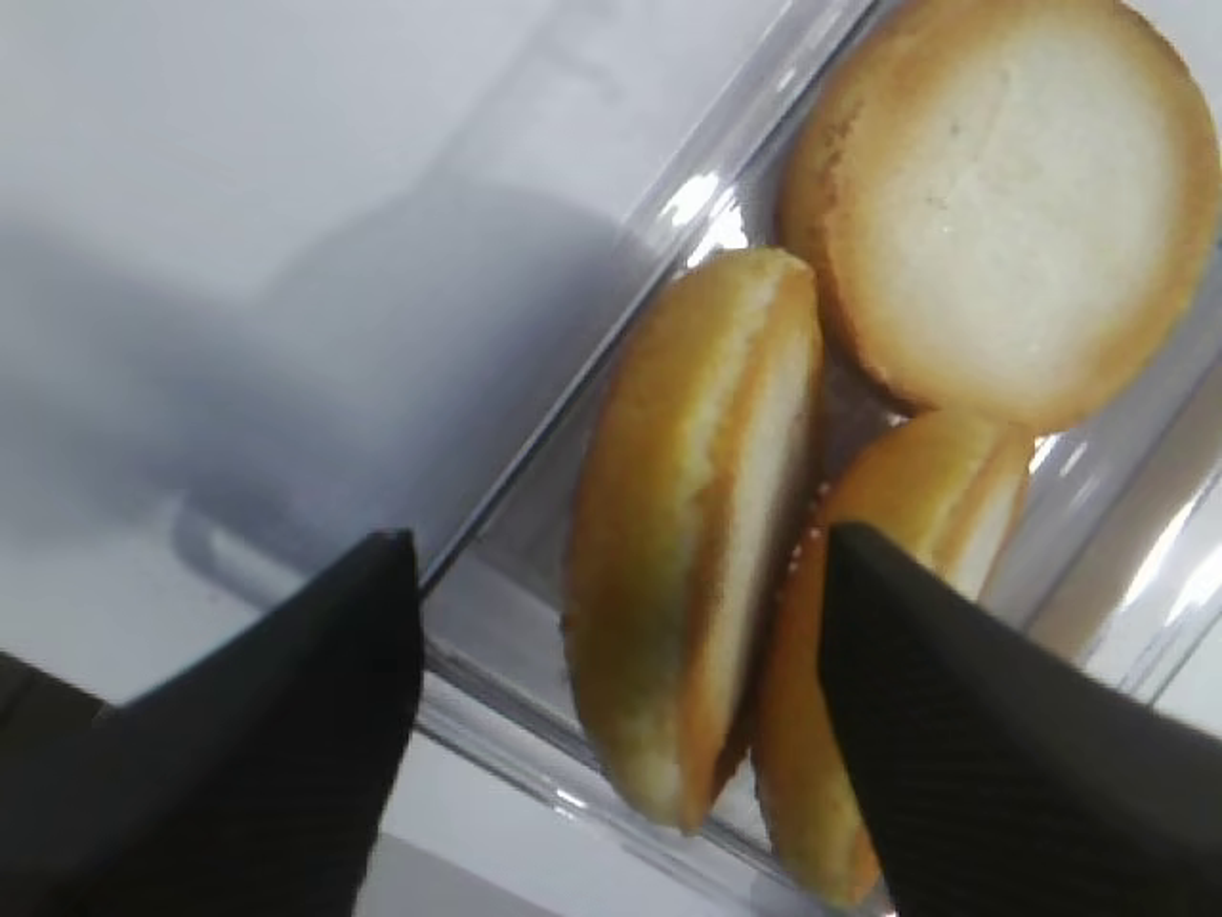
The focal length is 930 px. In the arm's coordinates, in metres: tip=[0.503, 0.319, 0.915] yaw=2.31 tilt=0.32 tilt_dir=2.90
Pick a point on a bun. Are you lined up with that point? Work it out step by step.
Bun: pixel (694, 476)
Spot straight below the gripper: (611, 618)
Offset right in the picture ≈ 0.011 m
Offset up in the picture ≈ 0.020 m
Picture right, in the arm's axes = (cos(yaw), sin(yaw)) = (cos(2.31), sin(2.31)) = (-0.674, 0.739)
Picture up, in the arm's axes = (-sin(yaw), cos(yaw)) = (-0.739, -0.674)
Move = offset right · picture right + offset up · picture up = 0.011 · (-0.674, 0.739) + 0.020 · (-0.739, -0.674) = (-0.022, -0.005) m
Target = tip + move = (0.503, 0.319) + (-0.022, -0.005) = (0.481, 0.314) m
Length of the move = √((-0.022)² + (-0.005)²) = 0.023 m
Lined up (within 0.02 m)? 0.023 ≥ 0.02, so no
